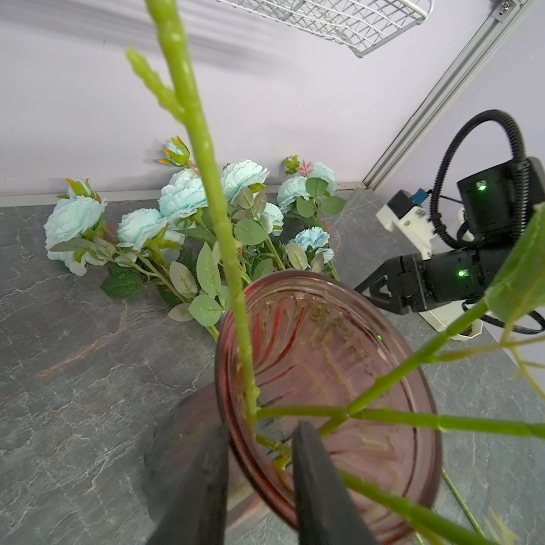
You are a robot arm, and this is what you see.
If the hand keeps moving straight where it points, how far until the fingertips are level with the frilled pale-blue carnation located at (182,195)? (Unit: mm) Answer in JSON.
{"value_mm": 289}
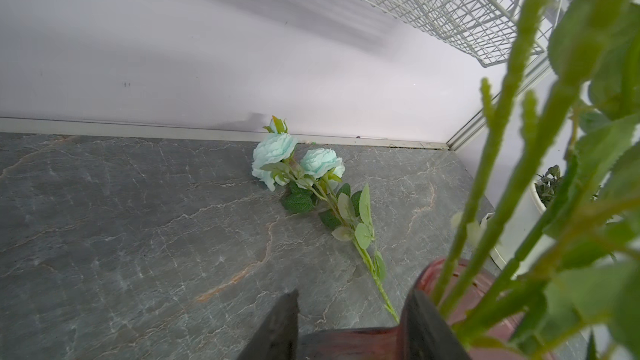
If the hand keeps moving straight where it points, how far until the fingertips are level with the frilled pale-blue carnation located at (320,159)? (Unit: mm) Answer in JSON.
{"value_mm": 257}
